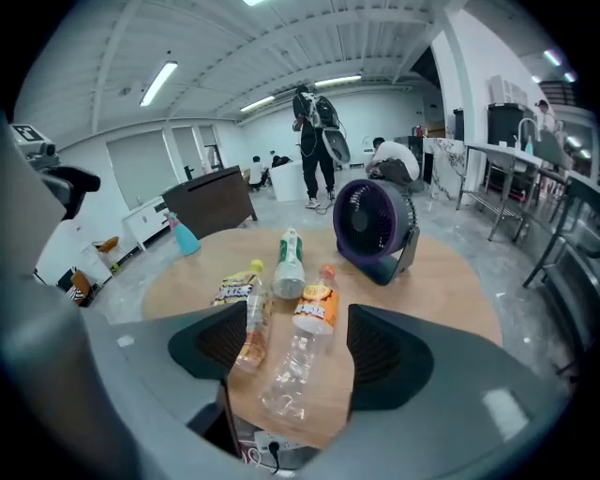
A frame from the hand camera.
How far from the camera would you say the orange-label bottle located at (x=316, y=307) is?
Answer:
Somewhere near 0.18 metres.
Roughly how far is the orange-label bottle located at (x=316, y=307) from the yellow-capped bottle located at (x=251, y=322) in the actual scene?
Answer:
Estimated: 0.09 metres.
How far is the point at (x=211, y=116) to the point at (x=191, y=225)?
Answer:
My estimate is 4.76 metres.
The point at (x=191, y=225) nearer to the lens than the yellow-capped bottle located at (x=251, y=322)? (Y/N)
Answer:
N
